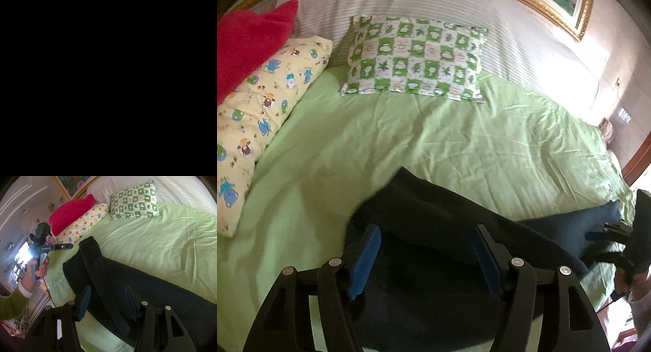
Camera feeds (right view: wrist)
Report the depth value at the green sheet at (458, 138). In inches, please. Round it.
13
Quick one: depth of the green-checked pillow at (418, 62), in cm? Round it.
34
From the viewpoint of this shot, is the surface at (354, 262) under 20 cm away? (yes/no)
Yes
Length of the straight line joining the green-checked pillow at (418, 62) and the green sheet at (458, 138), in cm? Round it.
20
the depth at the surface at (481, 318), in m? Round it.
0.13
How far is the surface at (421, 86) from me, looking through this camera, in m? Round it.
0.38
